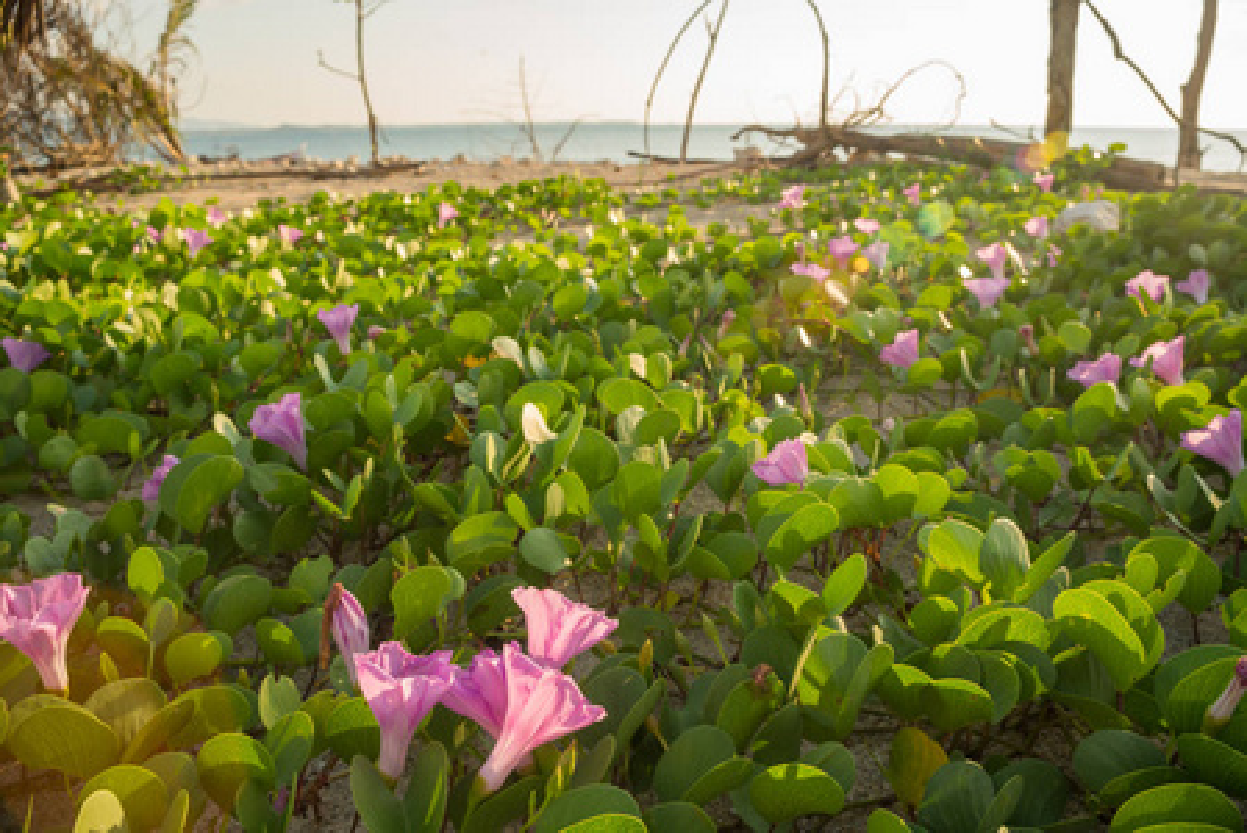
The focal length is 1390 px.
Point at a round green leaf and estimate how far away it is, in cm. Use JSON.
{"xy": [795, 792], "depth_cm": 57.9}
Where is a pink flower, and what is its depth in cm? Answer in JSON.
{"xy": [517, 709], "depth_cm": 55.2}
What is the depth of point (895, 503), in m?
0.807
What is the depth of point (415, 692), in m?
0.562
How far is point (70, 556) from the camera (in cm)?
84.7
